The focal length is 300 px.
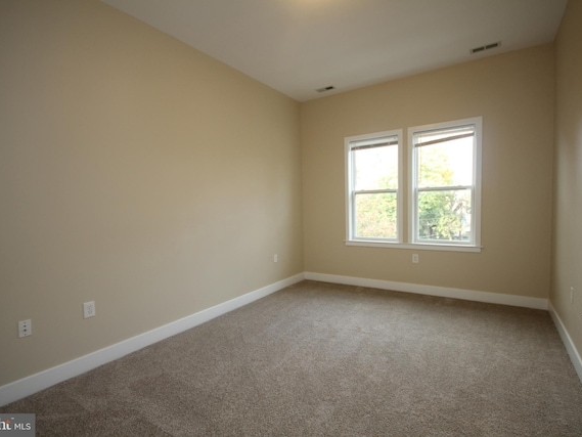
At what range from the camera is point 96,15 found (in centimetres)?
231

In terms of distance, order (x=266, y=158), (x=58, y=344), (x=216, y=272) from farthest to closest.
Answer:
(x=266, y=158) > (x=216, y=272) > (x=58, y=344)

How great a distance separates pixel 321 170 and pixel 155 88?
2601mm

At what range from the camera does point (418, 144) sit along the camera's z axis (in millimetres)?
3909

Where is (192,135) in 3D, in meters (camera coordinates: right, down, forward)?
(-1.00, -0.85, 3.08)

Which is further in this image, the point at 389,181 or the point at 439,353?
the point at 389,181

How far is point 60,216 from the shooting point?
2.12m

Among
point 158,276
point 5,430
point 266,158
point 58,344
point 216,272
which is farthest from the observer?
point 266,158

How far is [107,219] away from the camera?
94.2 inches

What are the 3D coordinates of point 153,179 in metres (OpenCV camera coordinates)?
(-1.24, -0.35, 2.73)

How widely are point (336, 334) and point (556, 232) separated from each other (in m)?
2.38

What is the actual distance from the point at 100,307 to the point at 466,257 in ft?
12.7

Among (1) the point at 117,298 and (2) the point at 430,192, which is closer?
(1) the point at 117,298

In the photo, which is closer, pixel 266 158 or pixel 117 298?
pixel 117 298

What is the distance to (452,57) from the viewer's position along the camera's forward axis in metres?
3.41

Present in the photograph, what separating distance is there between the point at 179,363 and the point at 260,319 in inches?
40.5

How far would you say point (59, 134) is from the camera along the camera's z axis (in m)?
2.11

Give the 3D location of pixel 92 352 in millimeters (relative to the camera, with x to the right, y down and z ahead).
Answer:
(-1512, 1021, 2296)

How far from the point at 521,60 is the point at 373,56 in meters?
1.56

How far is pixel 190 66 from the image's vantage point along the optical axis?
3.05m

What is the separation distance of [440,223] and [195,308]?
312 cm

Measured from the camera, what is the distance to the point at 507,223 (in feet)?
11.1

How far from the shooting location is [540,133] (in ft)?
10.4
